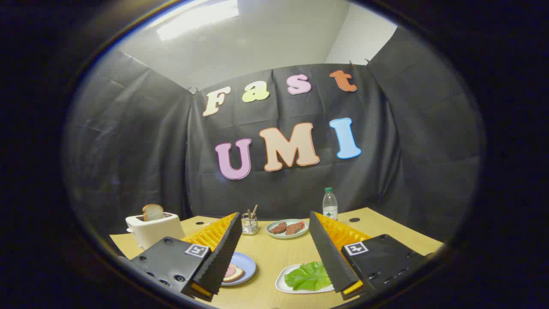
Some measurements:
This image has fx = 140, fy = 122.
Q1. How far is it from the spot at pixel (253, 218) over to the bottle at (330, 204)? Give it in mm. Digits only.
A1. 411

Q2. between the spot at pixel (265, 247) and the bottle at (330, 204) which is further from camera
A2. bottle at (330, 204)

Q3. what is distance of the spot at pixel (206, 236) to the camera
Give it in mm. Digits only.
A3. 85

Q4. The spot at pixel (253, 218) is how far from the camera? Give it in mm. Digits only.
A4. 688

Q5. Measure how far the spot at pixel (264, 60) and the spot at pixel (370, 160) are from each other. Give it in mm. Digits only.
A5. 1392

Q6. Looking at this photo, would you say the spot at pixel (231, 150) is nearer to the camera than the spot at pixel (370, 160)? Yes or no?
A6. No

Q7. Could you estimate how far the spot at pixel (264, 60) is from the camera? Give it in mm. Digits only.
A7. 1066

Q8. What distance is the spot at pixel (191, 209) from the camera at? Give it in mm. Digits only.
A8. 966

